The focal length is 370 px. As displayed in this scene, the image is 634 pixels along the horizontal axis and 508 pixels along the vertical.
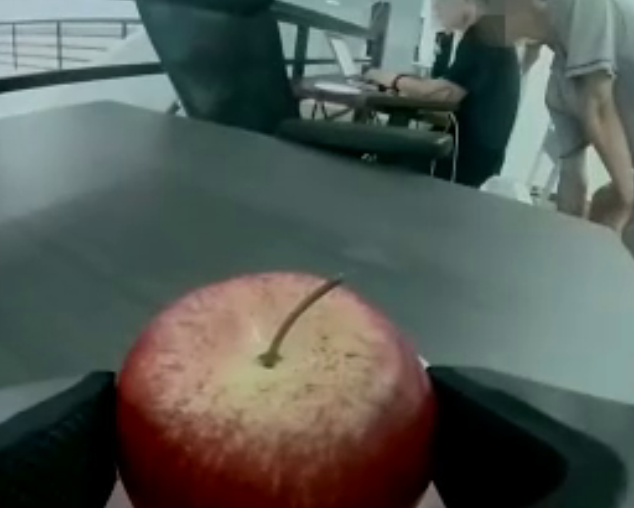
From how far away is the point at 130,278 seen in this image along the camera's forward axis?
20.2 cm

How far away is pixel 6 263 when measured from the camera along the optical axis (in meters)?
0.185

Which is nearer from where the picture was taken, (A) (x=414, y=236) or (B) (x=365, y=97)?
(A) (x=414, y=236)

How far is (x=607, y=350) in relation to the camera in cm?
21.2

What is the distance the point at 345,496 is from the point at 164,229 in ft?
0.736

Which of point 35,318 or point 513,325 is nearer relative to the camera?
point 35,318

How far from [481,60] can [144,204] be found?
1260 millimetres

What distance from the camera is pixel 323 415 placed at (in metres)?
0.077

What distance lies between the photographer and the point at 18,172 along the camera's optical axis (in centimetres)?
28.5

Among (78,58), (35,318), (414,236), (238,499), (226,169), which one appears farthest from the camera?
(78,58)

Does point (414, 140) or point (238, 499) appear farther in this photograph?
point (414, 140)

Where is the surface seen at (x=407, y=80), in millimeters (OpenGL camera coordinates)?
(344, 625, -1267)

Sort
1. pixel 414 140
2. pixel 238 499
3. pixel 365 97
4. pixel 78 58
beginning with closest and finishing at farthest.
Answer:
pixel 238 499 < pixel 414 140 < pixel 365 97 < pixel 78 58

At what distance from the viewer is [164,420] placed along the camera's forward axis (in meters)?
0.076

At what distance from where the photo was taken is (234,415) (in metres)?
0.075

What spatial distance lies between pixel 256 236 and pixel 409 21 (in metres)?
4.428

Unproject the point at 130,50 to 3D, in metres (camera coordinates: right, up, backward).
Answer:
(-1.214, 1.309, -2.015)

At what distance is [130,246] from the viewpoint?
228 millimetres

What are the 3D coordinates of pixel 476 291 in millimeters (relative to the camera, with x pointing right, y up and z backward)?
(108, -27, -251)

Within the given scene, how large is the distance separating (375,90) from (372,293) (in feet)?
3.639

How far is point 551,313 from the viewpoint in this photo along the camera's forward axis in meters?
0.240

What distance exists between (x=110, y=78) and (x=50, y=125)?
0.344 meters

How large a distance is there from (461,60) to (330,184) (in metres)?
1.107
